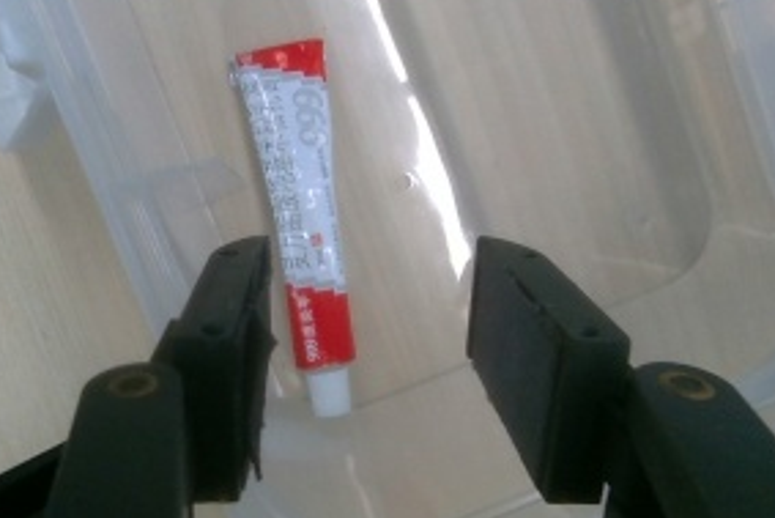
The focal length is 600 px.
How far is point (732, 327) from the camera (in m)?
0.227
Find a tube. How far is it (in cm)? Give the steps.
Pixel: (280, 72)
Edges: (276, 47), (328, 416)
Apparent span = √((328 − 276)² + (416 − 47)²) = 373 px
Physical span ≈ 12.8 cm
Distance = focal length × physical span / apparent span = 600 × 12.8 / 373 = 20.6 cm
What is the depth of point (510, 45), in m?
0.214
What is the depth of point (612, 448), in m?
0.073
